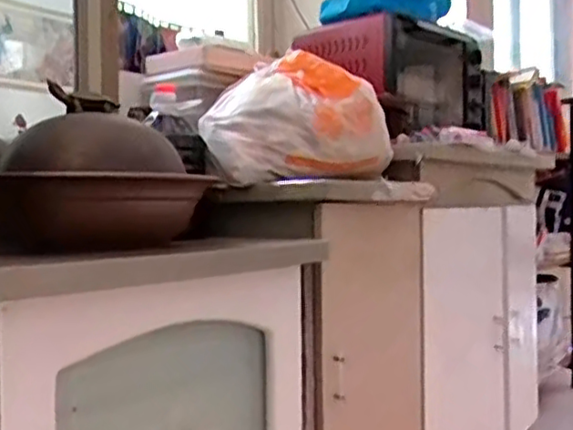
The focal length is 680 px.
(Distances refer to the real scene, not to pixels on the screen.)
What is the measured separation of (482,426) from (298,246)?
2.846 feet

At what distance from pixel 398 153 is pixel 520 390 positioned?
0.71 m

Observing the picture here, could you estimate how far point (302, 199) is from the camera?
1.08 meters

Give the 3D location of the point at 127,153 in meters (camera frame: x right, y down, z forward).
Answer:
(-0.199, -0.077, 0.836)

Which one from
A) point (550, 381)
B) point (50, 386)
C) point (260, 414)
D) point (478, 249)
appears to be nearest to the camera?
point (50, 386)

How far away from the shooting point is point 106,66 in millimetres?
1181

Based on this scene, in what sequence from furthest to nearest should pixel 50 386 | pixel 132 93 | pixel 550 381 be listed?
pixel 550 381, pixel 132 93, pixel 50 386

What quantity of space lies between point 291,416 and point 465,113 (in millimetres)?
1120

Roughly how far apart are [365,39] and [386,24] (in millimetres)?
60

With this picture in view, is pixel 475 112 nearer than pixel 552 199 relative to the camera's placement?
Yes

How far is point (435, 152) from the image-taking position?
1408 millimetres

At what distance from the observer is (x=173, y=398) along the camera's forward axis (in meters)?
0.90

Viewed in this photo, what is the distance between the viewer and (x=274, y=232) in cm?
122.6

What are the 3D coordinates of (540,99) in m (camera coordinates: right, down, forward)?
(0.973, -0.442, 2.622)

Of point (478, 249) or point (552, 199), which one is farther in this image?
point (552, 199)

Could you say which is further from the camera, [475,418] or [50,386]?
[475,418]

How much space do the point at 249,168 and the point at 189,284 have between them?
33.9 cm

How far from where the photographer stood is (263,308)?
100.2 cm

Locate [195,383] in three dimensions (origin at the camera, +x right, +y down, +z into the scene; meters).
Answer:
(-0.124, 0.231, 0.919)

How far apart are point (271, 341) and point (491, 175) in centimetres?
84.8

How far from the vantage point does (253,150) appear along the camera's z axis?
44.74 inches

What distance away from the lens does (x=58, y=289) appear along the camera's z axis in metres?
0.72

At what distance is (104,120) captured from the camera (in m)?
0.84
